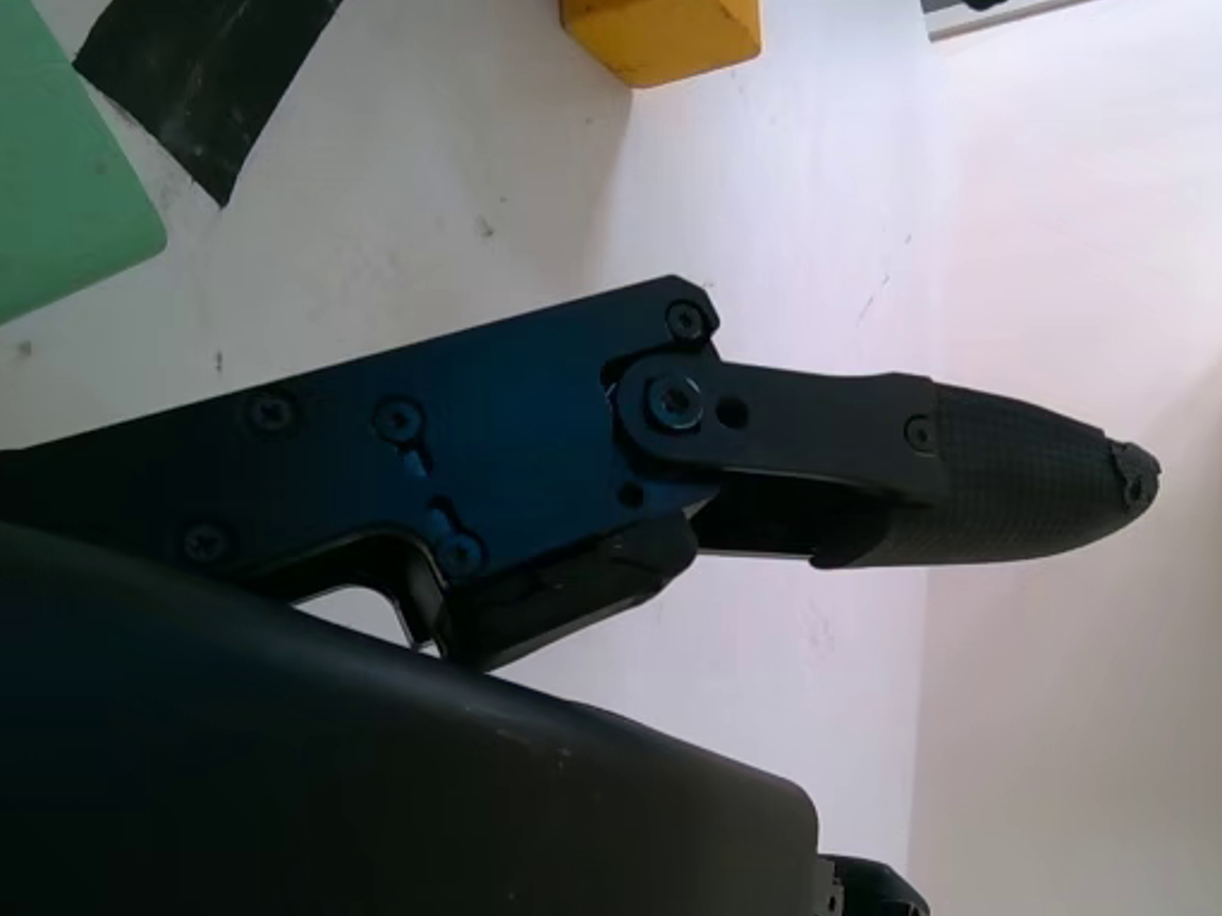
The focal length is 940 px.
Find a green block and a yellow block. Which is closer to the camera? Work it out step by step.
Green block: pixel (29, 173), depth: about 10.2 cm
Yellow block: pixel (656, 25), depth: about 26.4 cm
Depths: 10.2 < 26.4
Closer to the camera: green block
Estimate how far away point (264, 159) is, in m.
0.176
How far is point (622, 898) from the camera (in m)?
0.073
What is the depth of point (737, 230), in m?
0.372
